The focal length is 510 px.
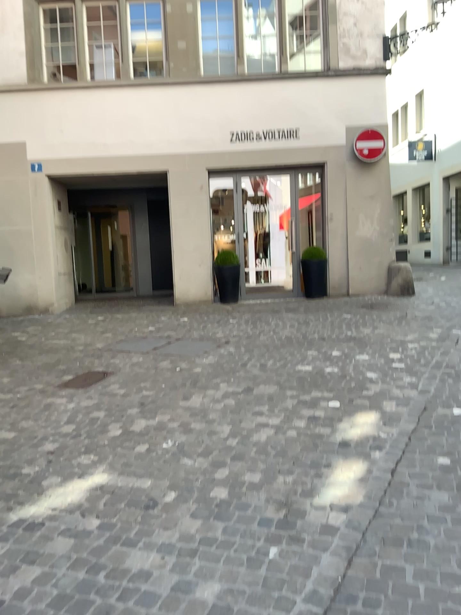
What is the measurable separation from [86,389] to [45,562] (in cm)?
238

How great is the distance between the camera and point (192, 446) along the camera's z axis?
323 cm

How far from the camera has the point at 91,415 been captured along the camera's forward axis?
3.87 meters

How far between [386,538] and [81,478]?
1.68 m

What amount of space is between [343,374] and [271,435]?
54.5 inches

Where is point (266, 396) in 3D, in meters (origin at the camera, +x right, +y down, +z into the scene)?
(0.28, 0.72, 4.08)

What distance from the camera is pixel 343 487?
264 cm

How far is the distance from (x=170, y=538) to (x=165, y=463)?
2.42 feet

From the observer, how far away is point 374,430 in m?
3.32

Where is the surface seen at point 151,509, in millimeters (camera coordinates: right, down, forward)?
(-399, 1013, 2553)

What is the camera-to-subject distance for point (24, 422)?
382cm

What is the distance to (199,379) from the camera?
15.1ft

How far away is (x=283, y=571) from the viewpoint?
6.70 ft

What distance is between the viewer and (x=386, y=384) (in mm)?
4160

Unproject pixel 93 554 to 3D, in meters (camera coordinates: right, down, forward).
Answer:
(-0.60, 1.08, 2.22)

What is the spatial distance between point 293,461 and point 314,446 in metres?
0.23

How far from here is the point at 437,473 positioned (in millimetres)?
2703
